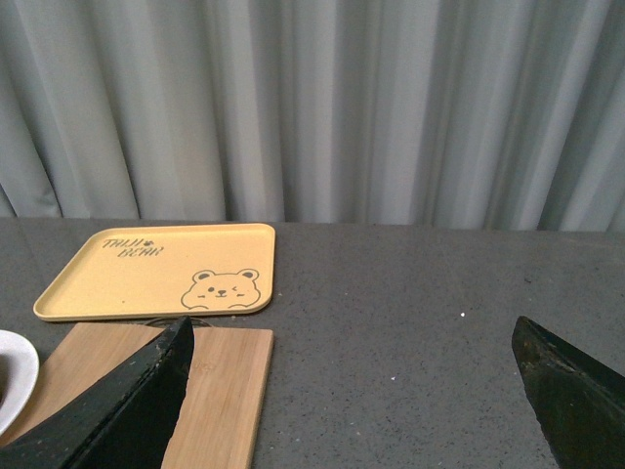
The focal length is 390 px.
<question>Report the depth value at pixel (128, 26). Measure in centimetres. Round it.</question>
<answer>56</answer>
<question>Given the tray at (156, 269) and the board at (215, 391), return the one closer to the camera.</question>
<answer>board</answer>
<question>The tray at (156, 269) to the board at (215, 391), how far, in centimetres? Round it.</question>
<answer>28</answer>
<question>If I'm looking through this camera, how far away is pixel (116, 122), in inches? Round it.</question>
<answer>26</answer>
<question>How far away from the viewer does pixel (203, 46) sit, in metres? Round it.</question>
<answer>0.59</answer>
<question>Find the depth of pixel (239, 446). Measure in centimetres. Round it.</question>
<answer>32</answer>
